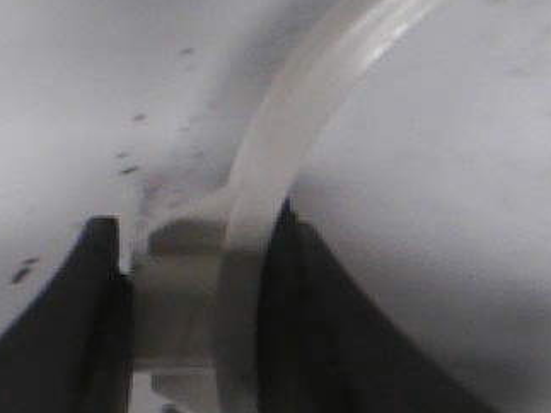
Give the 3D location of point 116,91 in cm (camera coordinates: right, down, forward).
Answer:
(-2.7, -1.9, 14.0)

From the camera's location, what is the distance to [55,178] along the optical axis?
0.143 meters

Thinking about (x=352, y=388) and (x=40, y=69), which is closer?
(x=352, y=388)

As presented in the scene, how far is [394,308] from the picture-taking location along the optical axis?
0.510 ft

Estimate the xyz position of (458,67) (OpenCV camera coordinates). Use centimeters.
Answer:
(3.1, -2.4, 14.6)

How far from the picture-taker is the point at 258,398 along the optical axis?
5.16 inches

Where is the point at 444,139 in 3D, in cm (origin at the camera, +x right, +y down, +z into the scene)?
(2.9, -1.2, 14.9)

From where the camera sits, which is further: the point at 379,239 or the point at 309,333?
the point at 379,239

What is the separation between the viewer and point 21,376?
0.265 ft

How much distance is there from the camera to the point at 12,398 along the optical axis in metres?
0.077

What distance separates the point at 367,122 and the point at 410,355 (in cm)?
6.3

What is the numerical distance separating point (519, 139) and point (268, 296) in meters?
0.057

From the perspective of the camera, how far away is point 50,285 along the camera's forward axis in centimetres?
10.2

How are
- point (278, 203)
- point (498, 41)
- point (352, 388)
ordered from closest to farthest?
1. point (352, 388)
2. point (278, 203)
3. point (498, 41)

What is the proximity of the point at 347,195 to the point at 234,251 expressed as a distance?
3.2 centimetres

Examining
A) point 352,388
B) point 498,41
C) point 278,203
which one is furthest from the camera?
point 498,41

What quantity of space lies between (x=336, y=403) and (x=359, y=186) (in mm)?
67

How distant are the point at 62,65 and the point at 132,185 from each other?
0.024 meters

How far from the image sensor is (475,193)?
0.152m

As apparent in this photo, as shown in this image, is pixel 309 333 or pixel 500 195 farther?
pixel 500 195

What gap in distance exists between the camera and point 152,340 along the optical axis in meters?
0.126

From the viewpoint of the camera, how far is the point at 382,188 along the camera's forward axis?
150 mm
